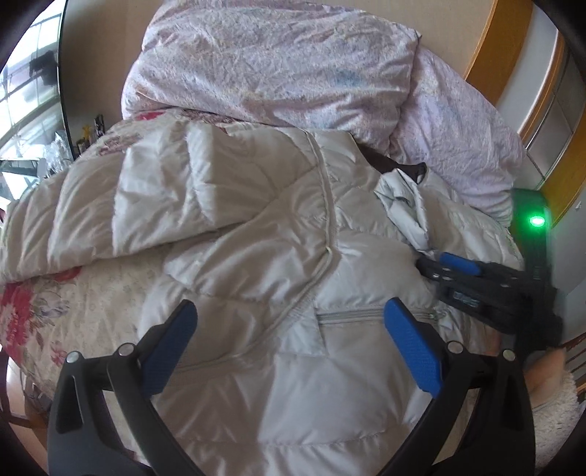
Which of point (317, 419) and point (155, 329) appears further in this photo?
point (317, 419)

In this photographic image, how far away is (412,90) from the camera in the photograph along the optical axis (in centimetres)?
37.7

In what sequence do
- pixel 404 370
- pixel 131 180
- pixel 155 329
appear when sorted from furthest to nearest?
pixel 131 180 > pixel 404 370 > pixel 155 329

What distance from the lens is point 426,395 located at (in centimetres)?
11.9

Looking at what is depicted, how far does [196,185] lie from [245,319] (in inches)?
5.09

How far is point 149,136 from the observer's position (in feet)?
0.77

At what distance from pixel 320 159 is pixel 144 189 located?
24.4cm

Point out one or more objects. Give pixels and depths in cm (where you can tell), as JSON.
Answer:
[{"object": "pocket zip", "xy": [352, 314], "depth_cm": 15.6}, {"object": "cuff", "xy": [403, 205]}, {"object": "floral bedspread", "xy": [44, 315]}]

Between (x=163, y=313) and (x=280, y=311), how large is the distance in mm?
84

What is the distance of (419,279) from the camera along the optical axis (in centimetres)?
18.2

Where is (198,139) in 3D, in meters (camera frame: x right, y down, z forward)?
(-0.107, -0.113, 0.223)

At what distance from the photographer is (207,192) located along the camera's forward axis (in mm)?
191

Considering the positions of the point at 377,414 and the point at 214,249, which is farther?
the point at 214,249

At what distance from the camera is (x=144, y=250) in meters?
0.18

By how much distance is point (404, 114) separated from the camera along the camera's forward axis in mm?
414

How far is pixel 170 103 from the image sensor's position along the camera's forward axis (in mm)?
354

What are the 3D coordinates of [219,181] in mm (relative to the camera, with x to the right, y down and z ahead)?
(-69, -55, 203)

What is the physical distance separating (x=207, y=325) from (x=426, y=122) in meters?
0.56
